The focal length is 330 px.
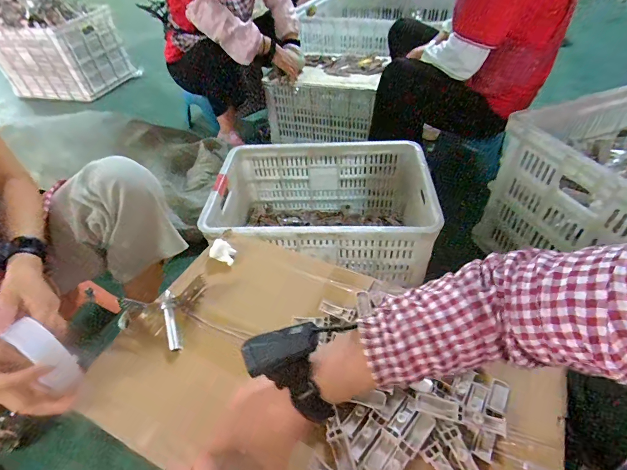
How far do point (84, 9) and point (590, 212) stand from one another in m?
2.360

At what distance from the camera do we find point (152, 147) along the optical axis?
1.148 metres

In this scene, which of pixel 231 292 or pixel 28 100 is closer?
pixel 231 292

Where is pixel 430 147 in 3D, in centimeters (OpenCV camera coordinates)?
(43.3, -32.4, 123.5)

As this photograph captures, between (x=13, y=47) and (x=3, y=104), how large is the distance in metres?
0.371

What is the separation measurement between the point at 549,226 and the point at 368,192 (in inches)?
17.73

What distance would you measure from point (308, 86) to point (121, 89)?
1378 mm

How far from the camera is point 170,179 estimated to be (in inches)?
44.27

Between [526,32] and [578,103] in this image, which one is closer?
[526,32]

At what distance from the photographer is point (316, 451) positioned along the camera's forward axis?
38.4 centimetres

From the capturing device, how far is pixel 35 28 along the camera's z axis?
5.363 ft

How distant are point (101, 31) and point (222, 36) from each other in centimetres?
121.8

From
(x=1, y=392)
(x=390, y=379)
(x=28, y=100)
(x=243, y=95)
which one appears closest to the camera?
(x=390, y=379)

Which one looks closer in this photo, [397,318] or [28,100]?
[397,318]

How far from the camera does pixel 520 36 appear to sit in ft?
2.216

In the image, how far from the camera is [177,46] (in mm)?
1238

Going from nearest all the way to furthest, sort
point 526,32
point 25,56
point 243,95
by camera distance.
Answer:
1. point 526,32
2. point 243,95
3. point 25,56

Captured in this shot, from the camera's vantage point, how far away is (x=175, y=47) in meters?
1.246

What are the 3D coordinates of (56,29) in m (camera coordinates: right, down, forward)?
(-1.258, -1.005, 1.634)

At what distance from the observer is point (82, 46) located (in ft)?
5.704

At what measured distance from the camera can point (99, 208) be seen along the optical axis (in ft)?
1.869

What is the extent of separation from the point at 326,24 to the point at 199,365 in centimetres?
134.5

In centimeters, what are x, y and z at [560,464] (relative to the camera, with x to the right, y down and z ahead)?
(26.3, 24.4, 35.5)
